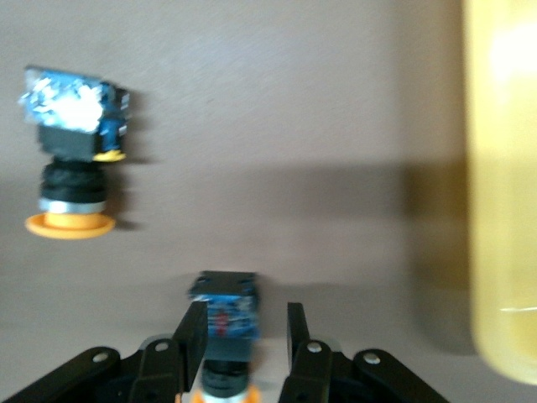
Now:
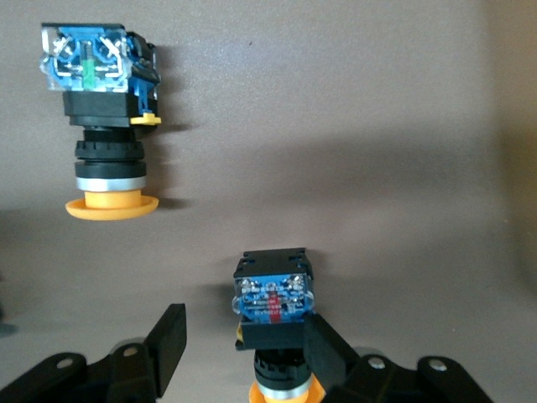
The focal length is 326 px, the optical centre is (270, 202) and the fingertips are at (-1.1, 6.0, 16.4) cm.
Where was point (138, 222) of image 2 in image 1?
[92, 241]
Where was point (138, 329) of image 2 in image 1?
[84, 334]
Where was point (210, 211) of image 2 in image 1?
[161, 235]
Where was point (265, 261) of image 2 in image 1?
[218, 281]
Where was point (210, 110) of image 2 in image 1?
[170, 149]
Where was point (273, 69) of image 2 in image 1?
[228, 119]
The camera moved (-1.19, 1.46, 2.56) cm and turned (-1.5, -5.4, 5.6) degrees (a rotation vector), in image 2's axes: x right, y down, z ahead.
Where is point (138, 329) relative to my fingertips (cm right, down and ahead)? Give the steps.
Same point in image 1: (84, 334)
Lens distortion: small
Without the rotation = (84, 334) rotated by (1.5, 5.4, -5.6) degrees = (137, 334)
Shift in y = 334 - 329 = 5 px, too small to triangulate
Depth ≈ 19.1 cm
Right of the camera = (x - centre x) * depth / focal length = (138 - 270) * 19.1 / 326 = -7.7 cm
Down from the camera = (y - centre y) * depth / focal length = (329 - 202) * 19.1 / 326 = 7.4 cm
Offset = (right, down, depth) - fingertips = (-7.7, 7.4, 19.1) - (-1.1, 6.0, 16.4) = (-6.6, 1.4, 2.7) cm
Would closing now pinch that exact spot? no
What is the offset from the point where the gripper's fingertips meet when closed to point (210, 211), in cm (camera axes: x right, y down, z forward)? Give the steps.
Same point in image 1: (161, 235)
Lens distortion: small
Without the rotation = (161, 235) rotated by (1.5, 5.4, -5.6) degrees = (198, 234)
Shift in y = 234 - 211 = 23 px
Pixels from centre = 234 - 202 = 32 px
Depth = (focal length * move down - pixels from centre * move ahead) / shift = (326 * 1.46 - 32 * 2.56) / 23 = (475.96 - 81.92) / 23 = 394.04 / 23 = 17.1 cm
Right of the camera = (x - centre x) * depth / focal length = (210 - 270) * 17.1 / 326 = -3.1 cm
Down from the camera = (y - centre y) * depth / focal length = (211 - 202) * 17.1 / 326 = 0.5 cm
Offset = (right, down, depth) - fingertips = (-3.1, 0.5, 17.1) - (-1.1, 6.0, 16.4) = (-2.0, -5.5, 0.7) cm
Would closing now pinch that exact spot? no
